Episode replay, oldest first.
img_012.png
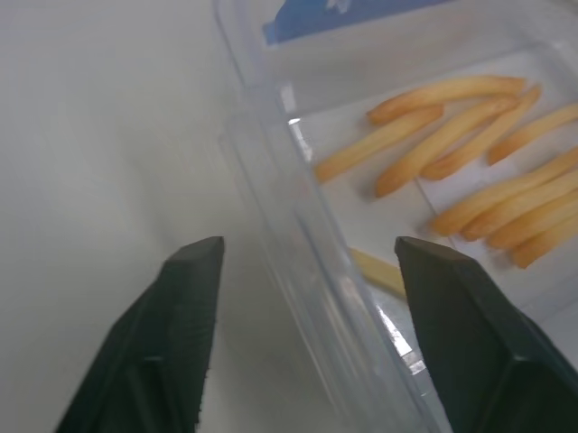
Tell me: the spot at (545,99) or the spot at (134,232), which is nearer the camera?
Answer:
Of the spot at (134,232) and the spot at (545,99), the one nearer the lens is the spot at (134,232).
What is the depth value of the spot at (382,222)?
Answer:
From the lens, the spot at (382,222) is about 14.8 cm away.
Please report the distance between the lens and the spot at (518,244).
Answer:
The distance between the lens and the spot at (518,244) is 14.7 cm.
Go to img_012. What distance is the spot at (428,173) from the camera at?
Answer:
Relative to the camera, the spot at (428,173) sits at a depth of 15.5 cm.
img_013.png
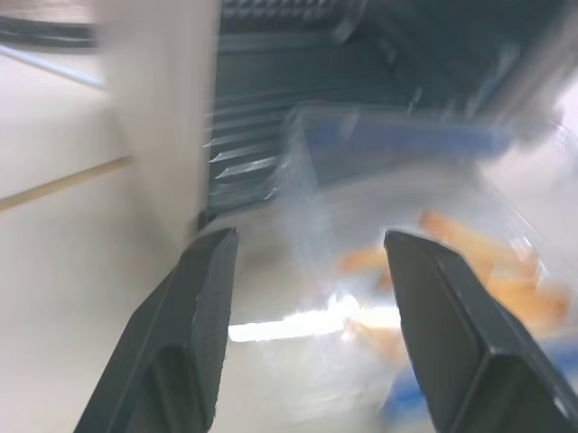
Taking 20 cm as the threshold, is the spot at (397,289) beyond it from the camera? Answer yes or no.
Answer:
No
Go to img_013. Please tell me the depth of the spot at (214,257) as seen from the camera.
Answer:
The camera is separated from the spot at (214,257) by 7.8 cm.
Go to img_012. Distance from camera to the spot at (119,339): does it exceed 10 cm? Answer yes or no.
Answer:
No
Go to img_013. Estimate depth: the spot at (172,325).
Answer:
Looking through the camera, the spot at (172,325) is about 6.2 cm away.
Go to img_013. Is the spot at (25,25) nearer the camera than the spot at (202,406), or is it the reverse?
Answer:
Comparing the spot at (25,25) and the spot at (202,406), the smaller distance from the camera belongs to the spot at (202,406).
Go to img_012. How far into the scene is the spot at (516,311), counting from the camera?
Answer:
From where the picture was taken, the spot at (516,311) is about 6.3 cm away.
